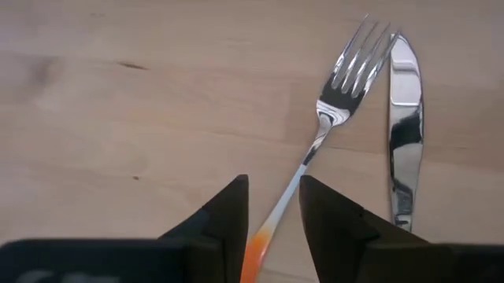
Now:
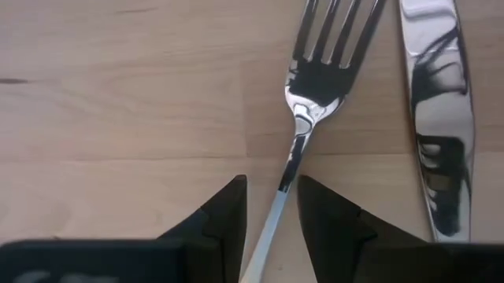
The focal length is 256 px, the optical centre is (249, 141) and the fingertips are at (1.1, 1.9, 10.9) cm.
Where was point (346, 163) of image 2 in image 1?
[347, 155]
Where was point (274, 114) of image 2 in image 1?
[305, 118]
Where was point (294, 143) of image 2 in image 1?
[315, 137]
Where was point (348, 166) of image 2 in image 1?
[348, 158]
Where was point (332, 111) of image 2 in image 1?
[343, 121]
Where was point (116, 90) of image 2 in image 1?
[204, 84]
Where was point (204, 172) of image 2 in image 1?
[250, 148]
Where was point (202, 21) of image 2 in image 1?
[273, 54]
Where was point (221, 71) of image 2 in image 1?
[277, 86]
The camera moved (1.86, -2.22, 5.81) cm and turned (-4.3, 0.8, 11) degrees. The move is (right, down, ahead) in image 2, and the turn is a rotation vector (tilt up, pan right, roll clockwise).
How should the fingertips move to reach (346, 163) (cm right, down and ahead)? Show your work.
Same point in image 1: (347, 155)
Lens distortion: small
Without the rotation = (347, 155) rotated by (4.3, -0.8, -11) degrees = (342, 117)
Disparity in y = 117 - 163 = -46 px
Pixels from centre = 117 - 141 = -24 px
Depth = (focal length · move down - pixels from centre · move ahead) / disparity = (256 · (-2.22) - (-24) · 5.81) / (-46) = (-568.32 - (-139.44)) / (-46) = -428.88 / (-46) = 9.3 cm
Right of the camera = (x - centre x) · depth / focal length = (346 - 249) · 9.3 / 256 = 3.5 cm
Down from the camera = (y - centre y) · depth / focal length = (163 - 141) · 9.3 / 256 = 0.8 cm
From the fingertips = (right, down, depth) - fingertips = (3.5, 0.8, 9.3) - (1.1, 1.9, 10.9) = (2.4, -1.1, -1.6) cm
Between the fingers? maybe
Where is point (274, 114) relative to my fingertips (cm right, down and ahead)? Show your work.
Same point in image 1: (305, 118)
Lens distortion: small
Without the rotation = (305, 118) rotated by (4.3, -0.8, -11) degrees = (295, 89)
Disparity in y = 89 - 114 = -25 px
Pixels from centre = 89 - 141 = -52 px
Depth = (focal length · move down - pixels from centre · move ahead) / disparity = (256 · (-2.22) - (-52) · 5.81) / (-25) = (-568.32 - (-302.12)) / (-25) = -266.2 / (-25) = 10.6 cm
Right of the camera = (x - centre x) · depth / focal length = (274 - 249) · 10.6 / 256 = 1.0 cm
Down from the camera = (y - centre y) · depth / focal length = (114 - 141) · 10.6 / 256 = -1.1 cm
From the fingertips = (right, down, depth) - fingertips = (1.0, -1.1, 10.6) - (1.1, 1.9, 10.9) = (-0.1, -3.0, -0.3) cm
Between the fingers? no
